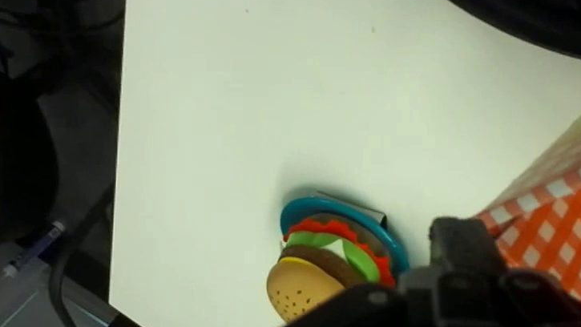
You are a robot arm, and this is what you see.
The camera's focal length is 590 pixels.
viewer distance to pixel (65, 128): 219.2 cm
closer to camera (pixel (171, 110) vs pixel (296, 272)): pixel (296, 272)
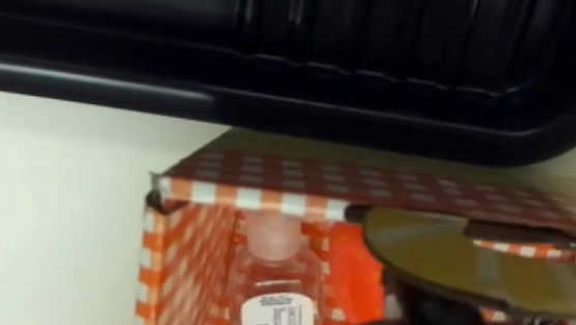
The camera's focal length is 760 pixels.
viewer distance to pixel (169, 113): 25.0 cm
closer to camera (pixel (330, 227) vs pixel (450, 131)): pixel (450, 131)
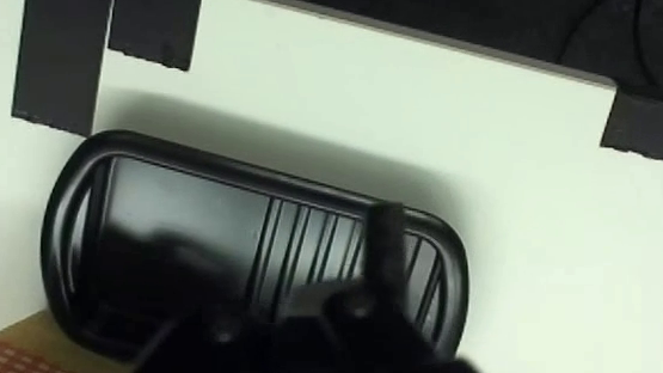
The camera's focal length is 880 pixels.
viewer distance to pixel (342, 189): 51.2 cm
